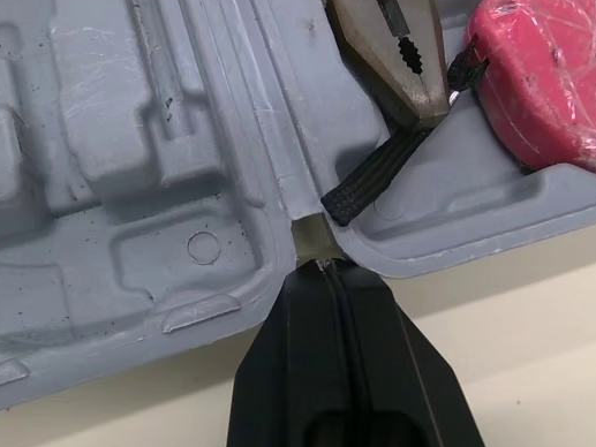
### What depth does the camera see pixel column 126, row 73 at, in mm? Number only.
108

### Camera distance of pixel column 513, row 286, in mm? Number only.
112

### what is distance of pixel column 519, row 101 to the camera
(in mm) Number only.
108

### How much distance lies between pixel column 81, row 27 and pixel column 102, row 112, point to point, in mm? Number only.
24

